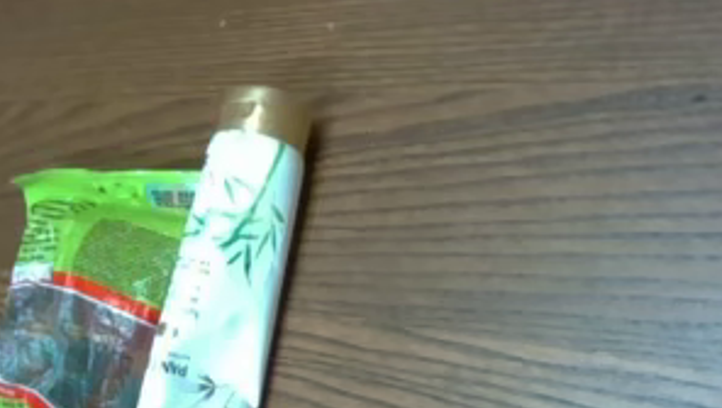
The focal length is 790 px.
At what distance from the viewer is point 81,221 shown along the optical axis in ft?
1.444

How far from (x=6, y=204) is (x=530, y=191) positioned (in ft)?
1.147

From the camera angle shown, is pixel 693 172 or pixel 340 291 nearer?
pixel 693 172

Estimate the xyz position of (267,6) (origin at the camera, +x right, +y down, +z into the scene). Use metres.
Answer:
(-0.057, -0.117, 0.477)

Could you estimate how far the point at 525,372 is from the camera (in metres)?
0.347

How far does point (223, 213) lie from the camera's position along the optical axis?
37.7 centimetres

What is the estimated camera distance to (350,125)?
42.5 cm

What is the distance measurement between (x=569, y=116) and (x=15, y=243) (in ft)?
1.153

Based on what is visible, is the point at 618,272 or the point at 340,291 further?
the point at 340,291

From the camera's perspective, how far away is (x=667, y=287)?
336mm

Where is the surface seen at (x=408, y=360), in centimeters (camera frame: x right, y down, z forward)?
(2.2, 7.3, 36.9)

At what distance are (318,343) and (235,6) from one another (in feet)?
0.722

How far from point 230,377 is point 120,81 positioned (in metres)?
0.233

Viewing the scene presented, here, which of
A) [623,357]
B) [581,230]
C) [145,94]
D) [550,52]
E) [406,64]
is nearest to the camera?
[623,357]

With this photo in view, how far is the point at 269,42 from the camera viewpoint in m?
0.467

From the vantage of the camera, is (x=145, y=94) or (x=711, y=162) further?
(x=145, y=94)

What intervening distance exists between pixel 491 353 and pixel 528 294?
0.100 ft

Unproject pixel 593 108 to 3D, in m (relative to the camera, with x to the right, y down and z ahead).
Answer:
(0.104, -0.042, 0.375)

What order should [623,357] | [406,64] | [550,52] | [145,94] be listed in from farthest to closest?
[145,94], [406,64], [550,52], [623,357]

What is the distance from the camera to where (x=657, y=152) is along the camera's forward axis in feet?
1.172

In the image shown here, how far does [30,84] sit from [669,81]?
41.1cm

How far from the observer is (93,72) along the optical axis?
521mm

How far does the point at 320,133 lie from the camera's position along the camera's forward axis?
0.431 meters
